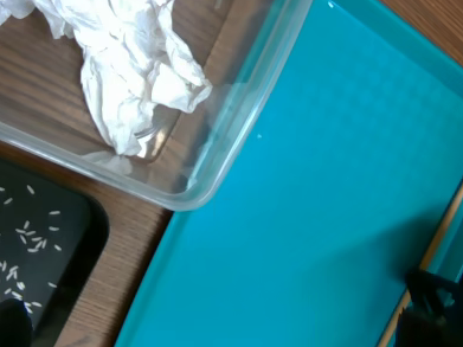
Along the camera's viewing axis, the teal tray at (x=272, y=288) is 334 millimetres out.
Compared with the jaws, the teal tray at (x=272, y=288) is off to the right.
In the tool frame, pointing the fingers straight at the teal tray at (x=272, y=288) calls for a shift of 51 millimetres right and 156 millimetres down.
